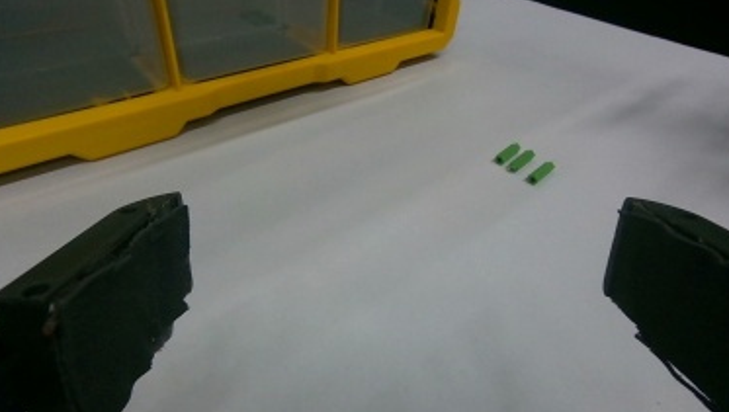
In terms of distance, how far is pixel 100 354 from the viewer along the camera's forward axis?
6.3 centimetres

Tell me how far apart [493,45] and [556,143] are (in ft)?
0.633

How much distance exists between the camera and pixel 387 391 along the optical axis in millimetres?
150

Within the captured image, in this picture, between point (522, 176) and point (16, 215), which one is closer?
point (16, 215)

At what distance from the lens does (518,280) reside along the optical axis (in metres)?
0.196

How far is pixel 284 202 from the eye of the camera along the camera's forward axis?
221 millimetres

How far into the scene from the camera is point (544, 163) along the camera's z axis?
0.276 meters

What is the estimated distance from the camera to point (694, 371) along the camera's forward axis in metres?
0.064

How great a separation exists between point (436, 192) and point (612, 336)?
0.108 m

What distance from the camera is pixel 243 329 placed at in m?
0.162

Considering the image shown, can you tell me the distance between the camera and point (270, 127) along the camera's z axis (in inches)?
10.80

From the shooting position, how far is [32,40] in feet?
0.641

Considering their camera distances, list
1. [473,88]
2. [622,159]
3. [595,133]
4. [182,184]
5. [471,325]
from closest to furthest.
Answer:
[471,325]
[182,184]
[622,159]
[595,133]
[473,88]

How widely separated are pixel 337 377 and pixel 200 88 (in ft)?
0.638

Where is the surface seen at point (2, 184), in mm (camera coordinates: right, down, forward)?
(-184, -11, 209)

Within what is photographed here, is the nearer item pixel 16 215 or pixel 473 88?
pixel 16 215

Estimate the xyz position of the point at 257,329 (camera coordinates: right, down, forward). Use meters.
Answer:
(-0.041, 0.047, 0.163)

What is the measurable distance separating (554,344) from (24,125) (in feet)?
0.884

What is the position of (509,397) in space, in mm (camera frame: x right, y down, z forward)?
(52, 68, 153)

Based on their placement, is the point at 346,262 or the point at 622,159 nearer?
the point at 346,262

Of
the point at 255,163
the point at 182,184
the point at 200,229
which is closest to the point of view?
the point at 200,229

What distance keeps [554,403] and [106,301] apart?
0.494ft

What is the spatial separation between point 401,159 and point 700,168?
207mm
